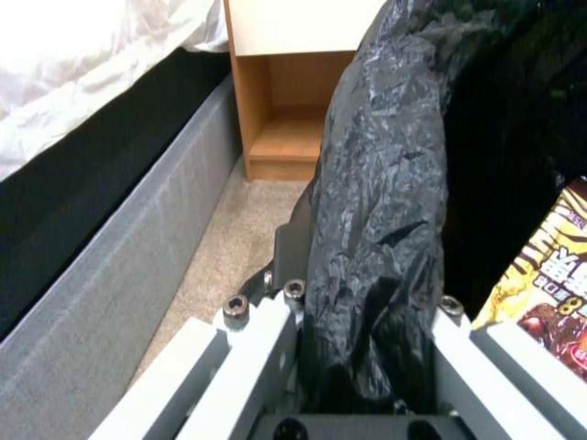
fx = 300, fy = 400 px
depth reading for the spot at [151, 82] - 58.6 cm
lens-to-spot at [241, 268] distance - 67.2 cm
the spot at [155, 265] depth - 56.1 cm
